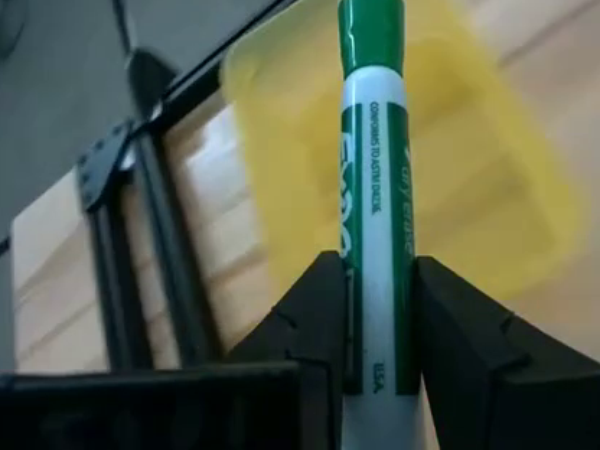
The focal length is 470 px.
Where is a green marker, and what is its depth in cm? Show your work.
Pixel: (377, 212)
Edge pixels: (342, 217), (412, 216)
Size in pixels = sqrt((412 - 342)**2 + (217 - 216)**2) = 70 px
Real size ~ 1.5 cm
Depth = focal length * real size / size in pixels = 470 * 1.5 / 70 = 10.1 cm
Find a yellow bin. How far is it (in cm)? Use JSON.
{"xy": [496, 198], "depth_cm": 23.4}
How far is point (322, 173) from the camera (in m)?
0.29
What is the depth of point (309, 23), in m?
0.26
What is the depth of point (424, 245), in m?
0.24
